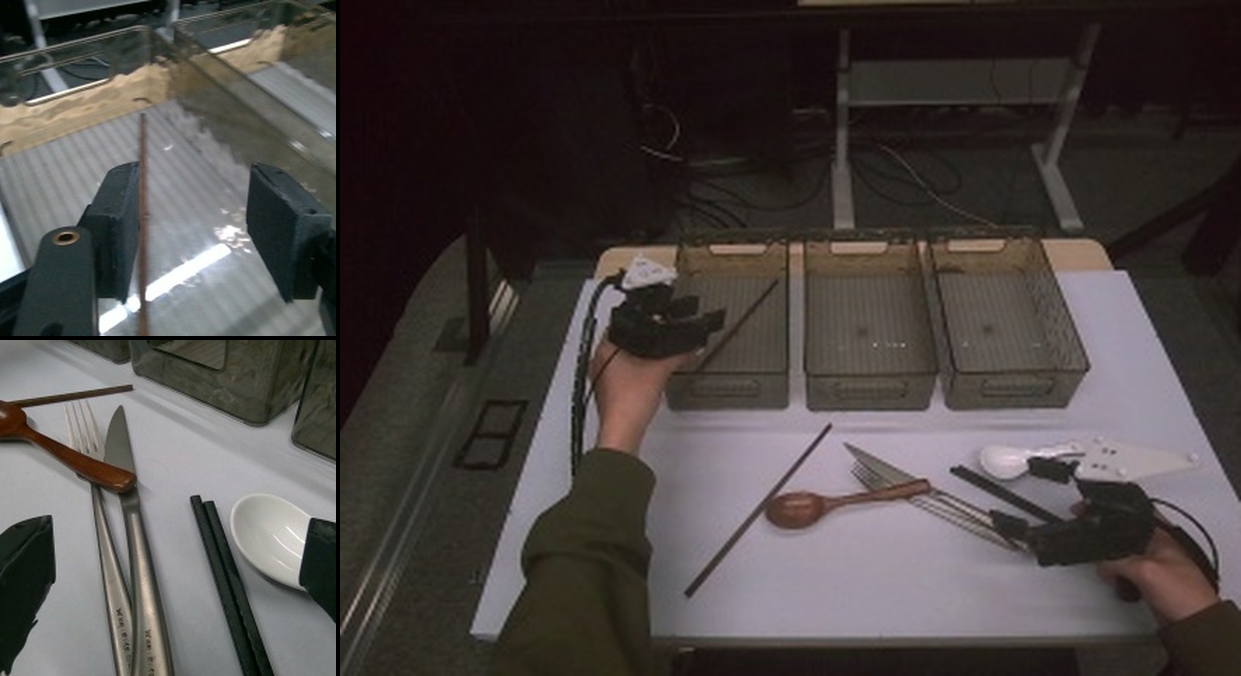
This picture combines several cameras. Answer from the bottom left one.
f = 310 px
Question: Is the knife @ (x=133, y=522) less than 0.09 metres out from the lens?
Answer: no

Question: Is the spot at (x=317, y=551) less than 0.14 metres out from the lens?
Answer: yes

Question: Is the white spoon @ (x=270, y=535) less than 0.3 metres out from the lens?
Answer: yes

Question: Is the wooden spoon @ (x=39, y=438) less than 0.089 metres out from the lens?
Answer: no

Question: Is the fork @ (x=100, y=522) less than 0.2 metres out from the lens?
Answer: yes

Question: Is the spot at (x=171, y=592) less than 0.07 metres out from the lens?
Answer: no

